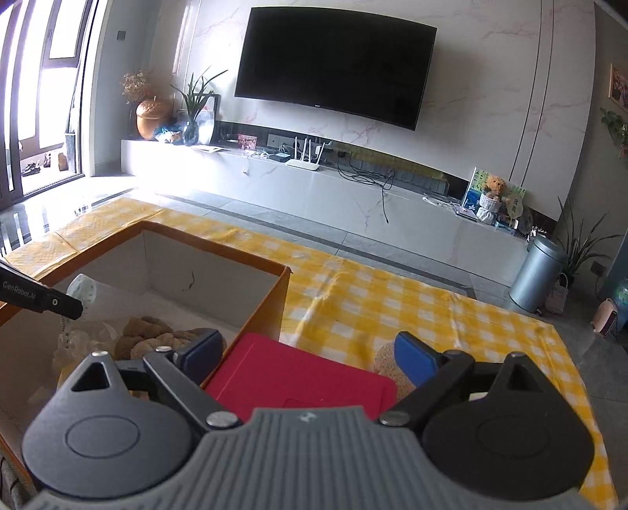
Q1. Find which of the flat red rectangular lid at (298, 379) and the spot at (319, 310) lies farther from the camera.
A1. The spot at (319, 310) is farther.

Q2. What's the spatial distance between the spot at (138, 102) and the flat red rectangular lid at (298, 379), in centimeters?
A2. Close to 248.2 centimeters.

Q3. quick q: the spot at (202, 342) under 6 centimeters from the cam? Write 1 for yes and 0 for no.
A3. 0

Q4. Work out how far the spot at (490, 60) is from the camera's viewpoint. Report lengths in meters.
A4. The depth is 1.156 meters.

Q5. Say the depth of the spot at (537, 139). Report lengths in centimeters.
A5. It's 125.9 centimeters away.

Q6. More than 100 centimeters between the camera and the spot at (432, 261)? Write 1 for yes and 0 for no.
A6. 1

